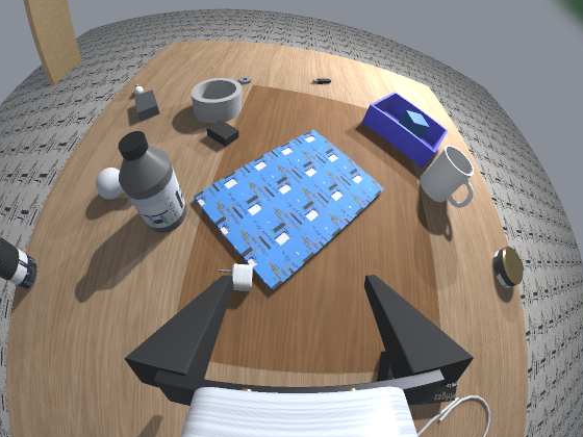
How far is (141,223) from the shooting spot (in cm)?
29.2

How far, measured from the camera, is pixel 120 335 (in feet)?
0.703

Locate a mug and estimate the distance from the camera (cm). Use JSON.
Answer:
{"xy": [448, 176], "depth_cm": 35.3}

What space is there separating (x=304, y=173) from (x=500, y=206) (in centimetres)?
205.3

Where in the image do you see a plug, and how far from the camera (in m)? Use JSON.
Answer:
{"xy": [241, 277], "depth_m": 0.253}

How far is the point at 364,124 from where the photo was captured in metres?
0.481

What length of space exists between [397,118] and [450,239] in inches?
13.12

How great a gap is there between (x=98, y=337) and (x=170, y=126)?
375 millimetres

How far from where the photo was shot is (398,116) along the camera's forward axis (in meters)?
0.530

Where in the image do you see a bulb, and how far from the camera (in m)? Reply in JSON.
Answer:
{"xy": [108, 183], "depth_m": 0.268}

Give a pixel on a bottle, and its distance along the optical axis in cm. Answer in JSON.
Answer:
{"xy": [151, 183], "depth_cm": 21.3}

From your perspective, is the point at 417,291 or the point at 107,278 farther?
the point at 417,291

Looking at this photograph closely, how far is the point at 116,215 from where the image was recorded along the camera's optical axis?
0.289 metres

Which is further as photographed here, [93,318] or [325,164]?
[325,164]

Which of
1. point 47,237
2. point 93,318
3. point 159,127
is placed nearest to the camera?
point 93,318

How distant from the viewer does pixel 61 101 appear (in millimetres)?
1317

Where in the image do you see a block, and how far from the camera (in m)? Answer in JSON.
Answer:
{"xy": [223, 132], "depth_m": 0.372}

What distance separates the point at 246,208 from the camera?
1.045 ft

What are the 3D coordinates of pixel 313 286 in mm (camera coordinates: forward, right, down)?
(290, 28, 86)

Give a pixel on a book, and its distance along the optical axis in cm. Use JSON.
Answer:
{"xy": [288, 204], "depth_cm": 33.3}

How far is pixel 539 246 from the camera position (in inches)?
53.99

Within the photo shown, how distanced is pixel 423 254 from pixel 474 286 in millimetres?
132

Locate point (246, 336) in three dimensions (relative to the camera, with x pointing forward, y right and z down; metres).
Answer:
(0.247, -0.053, 0.135)
